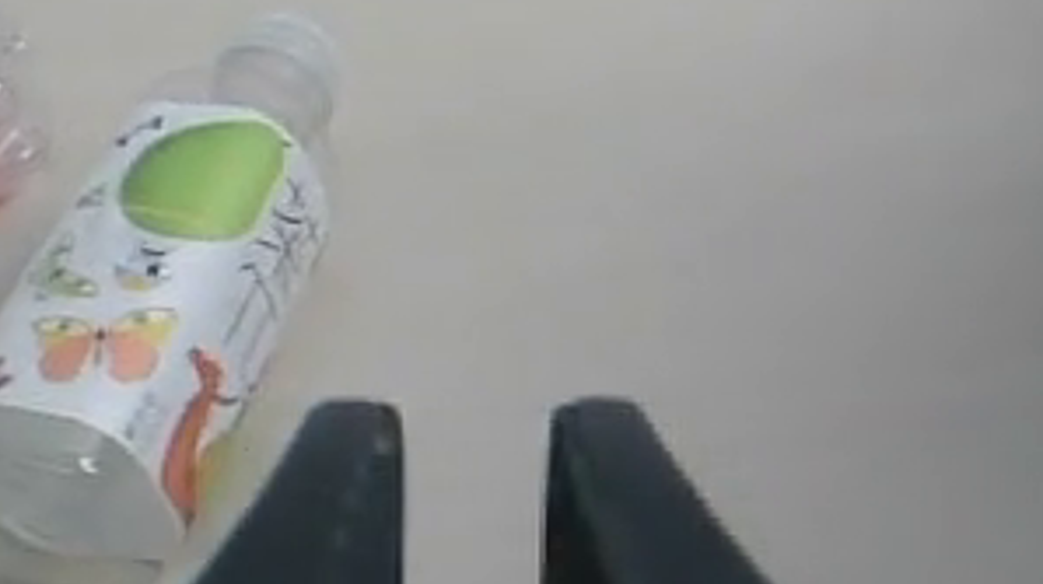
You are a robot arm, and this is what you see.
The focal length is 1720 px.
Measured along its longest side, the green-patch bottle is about 7.1 in.
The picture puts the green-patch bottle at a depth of 17.5 in.
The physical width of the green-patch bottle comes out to 2.8 in.
